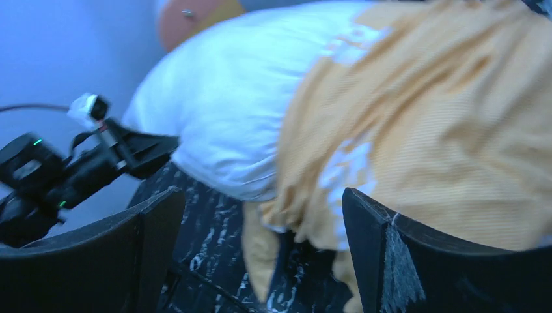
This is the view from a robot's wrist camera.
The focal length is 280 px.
Input: hey which is further back, the spot at pixel (46, 132) or the spot at pixel (403, 276)
Output: The spot at pixel (46, 132).
Input: Pick the farther one: the spot at pixel (397, 263) or the spot at pixel (173, 185).
Output: The spot at pixel (173, 185).
Input: The spot at pixel (41, 117) to the spot at pixel (46, 132), how far in centimetres?
Output: 3.8 centimeters.
Input: Find the depth of the spot at pixel (41, 117). Answer in centimetres.
Output: 69.2 centimeters.
Input: Am I right that the spot at pixel (129, 28) is closer to the camera than the spot at pixel (297, 246), or not? Write 1 for yes and 0 for no.
Output: 0
Input: Determine the distance from the spot at pixel (297, 246) to the spot at pixel (397, 263). Answer in centimetres.
Output: 39.4 centimeters.
Input: how far the spot at pixel (403, 276) from the spot at pixel (173, 185)
Answer in centimetres.
Output: 72.0 centimeters.
